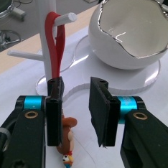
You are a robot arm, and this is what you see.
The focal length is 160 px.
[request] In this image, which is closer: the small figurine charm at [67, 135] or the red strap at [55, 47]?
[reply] red strap
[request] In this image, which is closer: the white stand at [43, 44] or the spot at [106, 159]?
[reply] white stand at [43, 44]
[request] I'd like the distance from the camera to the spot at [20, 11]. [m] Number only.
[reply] 1.484
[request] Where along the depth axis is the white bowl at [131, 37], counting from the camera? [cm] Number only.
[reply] 31.4
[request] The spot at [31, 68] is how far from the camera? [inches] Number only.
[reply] 11.6
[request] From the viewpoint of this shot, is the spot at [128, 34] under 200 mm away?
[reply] No
